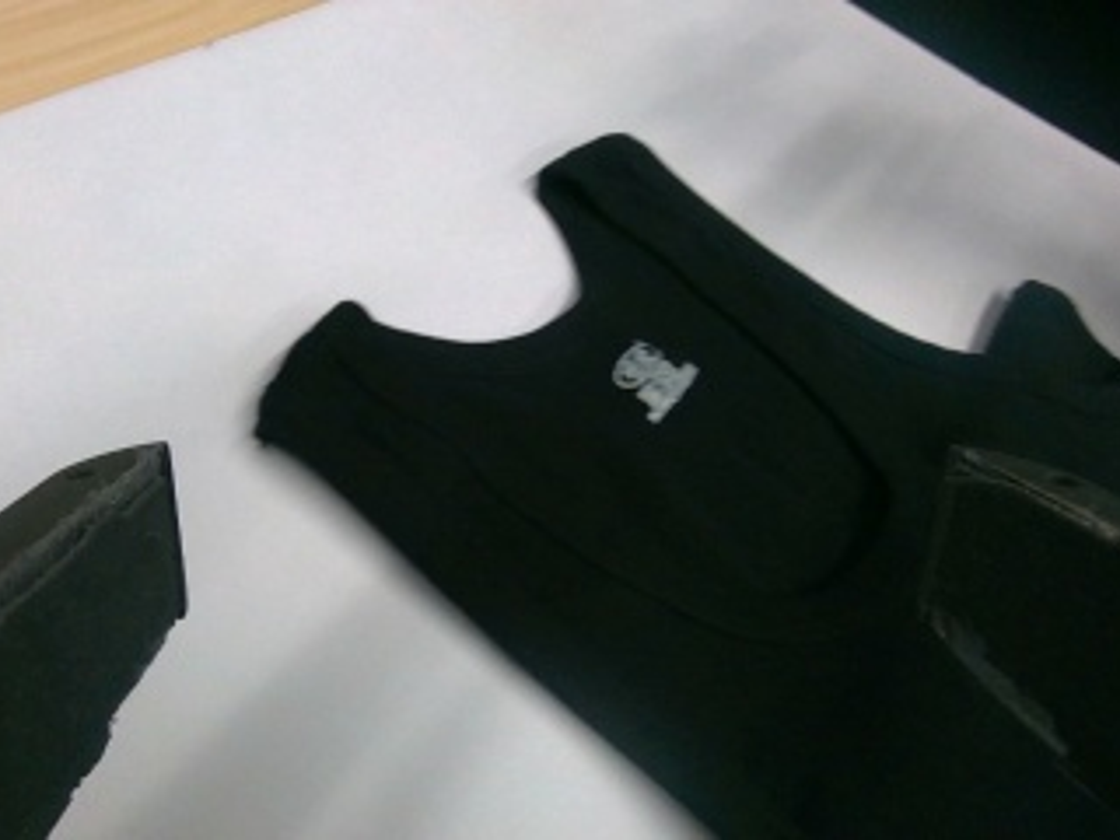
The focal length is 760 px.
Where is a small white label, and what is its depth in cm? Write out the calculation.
Position in the image: (656, 376)
Edges: (627, 349), (679, 401)
Size in pixels = √((679 − 627)² + (401 − 349)²) = 74 px
Physical size ≈ 2.5 cm
Distance = focal length × physical size / size in pixels = 760 × 2.5 / 74 = 25.7 cm
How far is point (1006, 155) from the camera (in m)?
0.438
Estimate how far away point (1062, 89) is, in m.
0.508
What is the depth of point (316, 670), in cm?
18.0
